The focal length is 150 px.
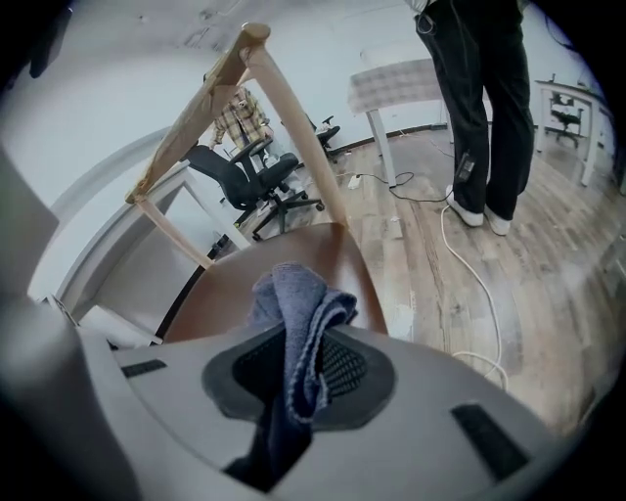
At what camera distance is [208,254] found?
1.472 meters

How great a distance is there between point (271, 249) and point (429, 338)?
0.504 meters

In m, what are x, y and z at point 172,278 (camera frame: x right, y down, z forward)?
(-1.280, 0.261, 1.119)

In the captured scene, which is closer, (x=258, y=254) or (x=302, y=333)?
(x=302, y=333)

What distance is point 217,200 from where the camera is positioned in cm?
157.3

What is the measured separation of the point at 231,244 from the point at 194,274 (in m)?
0.515

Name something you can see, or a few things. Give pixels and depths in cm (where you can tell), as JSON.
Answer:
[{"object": "white cable", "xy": [470, 264]}, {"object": "seat", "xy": [211, 294], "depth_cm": 23.7}, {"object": "cloth", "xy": [293, 294], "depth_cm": 9.7}]

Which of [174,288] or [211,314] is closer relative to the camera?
[211,314]

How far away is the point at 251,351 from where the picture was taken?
2.45 inches

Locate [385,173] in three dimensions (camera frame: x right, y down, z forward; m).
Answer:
(0.685, -0.669, 1.104)

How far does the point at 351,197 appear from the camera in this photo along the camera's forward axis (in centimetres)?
106.7

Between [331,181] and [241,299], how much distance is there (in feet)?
0.638

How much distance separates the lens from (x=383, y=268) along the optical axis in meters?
0.563

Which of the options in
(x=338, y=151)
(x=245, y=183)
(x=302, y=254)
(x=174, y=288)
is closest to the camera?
(x=302, y=254)

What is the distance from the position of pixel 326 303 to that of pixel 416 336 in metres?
0.463

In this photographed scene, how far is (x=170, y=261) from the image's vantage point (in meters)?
1.117

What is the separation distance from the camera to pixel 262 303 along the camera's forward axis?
0.103 m

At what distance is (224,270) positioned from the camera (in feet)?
0.890
